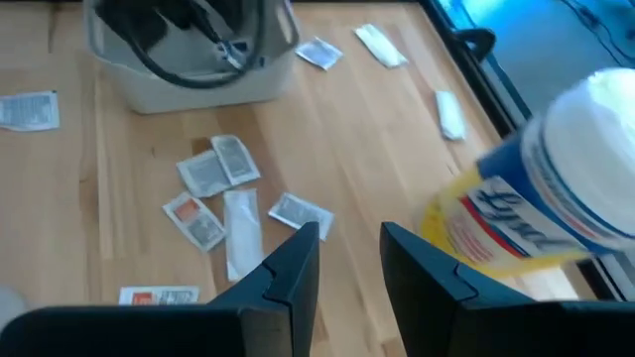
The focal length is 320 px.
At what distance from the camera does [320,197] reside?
0.351 meters

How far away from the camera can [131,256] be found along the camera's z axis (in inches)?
11.14

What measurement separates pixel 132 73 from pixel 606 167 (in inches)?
14.18

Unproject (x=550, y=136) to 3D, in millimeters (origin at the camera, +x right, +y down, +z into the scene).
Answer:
(142, -26, 200)

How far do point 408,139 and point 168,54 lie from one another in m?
0.315

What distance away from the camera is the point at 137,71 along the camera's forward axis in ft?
0.950

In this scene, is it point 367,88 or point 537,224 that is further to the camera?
point 367,88

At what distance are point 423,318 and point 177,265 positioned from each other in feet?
0.885

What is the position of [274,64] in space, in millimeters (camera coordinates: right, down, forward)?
(-52, -120, 339)

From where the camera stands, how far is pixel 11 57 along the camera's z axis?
340mm

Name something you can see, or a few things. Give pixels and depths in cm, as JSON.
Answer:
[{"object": "wooden table", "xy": [327, 140], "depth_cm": 38.7}, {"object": "long pale strip wrapper", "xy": [240, 230], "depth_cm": 31.5}, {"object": "white cylindrical tub", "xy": [541, 209], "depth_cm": 20.9}]

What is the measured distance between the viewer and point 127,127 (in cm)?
33.5

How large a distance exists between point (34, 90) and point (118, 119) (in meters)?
0.089

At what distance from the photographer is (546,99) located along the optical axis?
1.975 meters

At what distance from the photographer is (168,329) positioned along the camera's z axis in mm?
35

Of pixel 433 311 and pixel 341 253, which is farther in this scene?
pixel 341 253

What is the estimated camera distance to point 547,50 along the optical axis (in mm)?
2213
